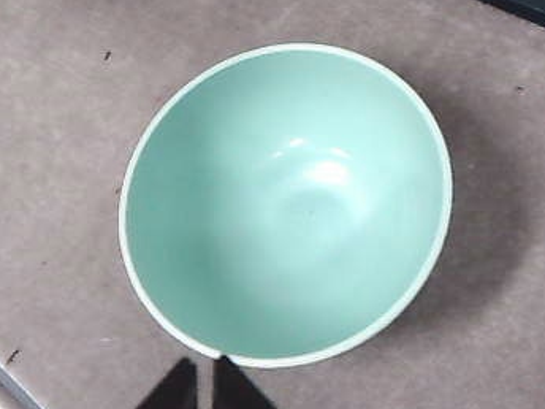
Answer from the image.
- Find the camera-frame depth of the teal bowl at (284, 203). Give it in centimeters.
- Approximately 30.3 cm.
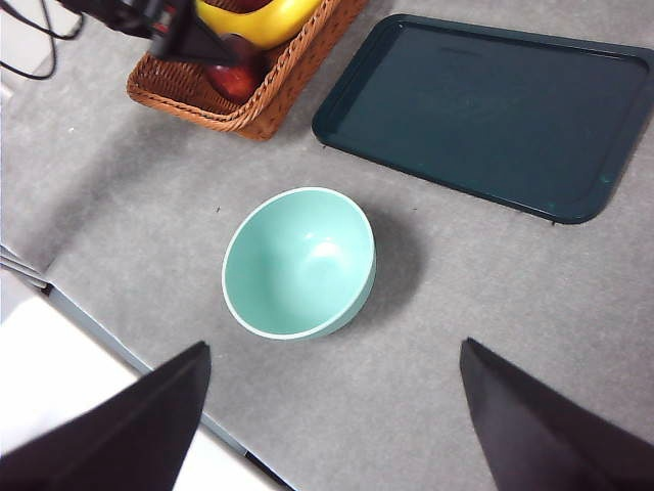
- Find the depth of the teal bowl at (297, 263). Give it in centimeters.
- Approximately 38.4 cm.
